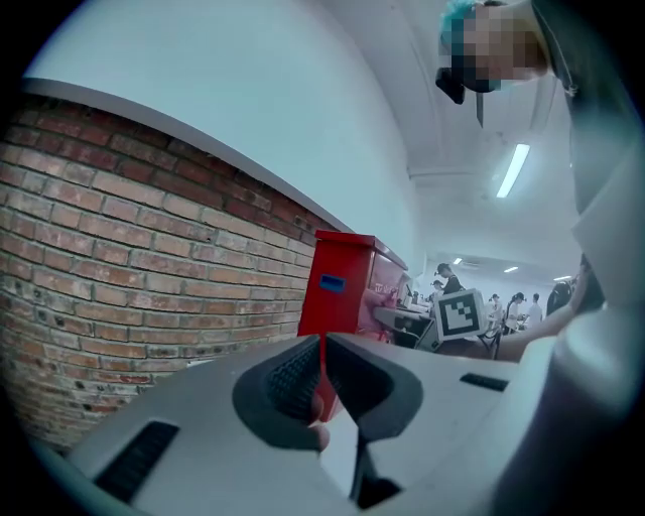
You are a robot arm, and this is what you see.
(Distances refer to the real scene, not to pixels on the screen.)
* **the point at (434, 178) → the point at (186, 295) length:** 289.2 centimeters
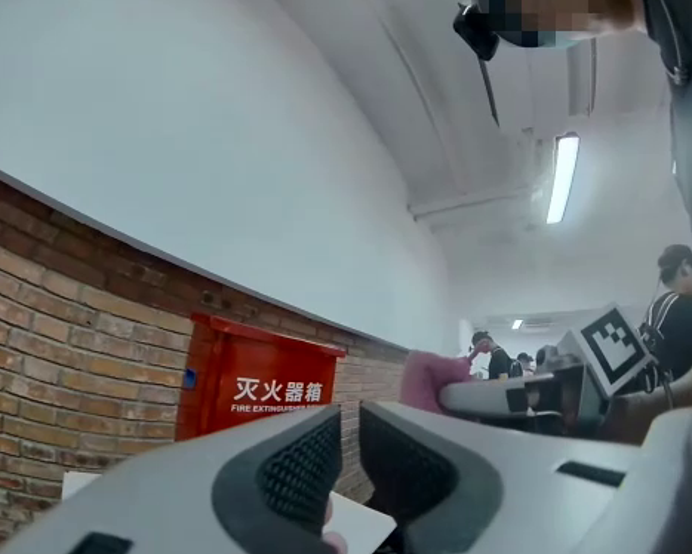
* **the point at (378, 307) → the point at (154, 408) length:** 129.3 centimeters
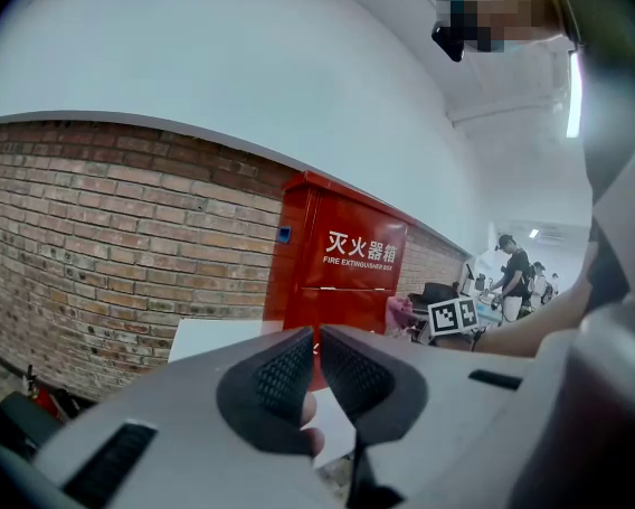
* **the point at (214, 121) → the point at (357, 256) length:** 59.6 centimeters
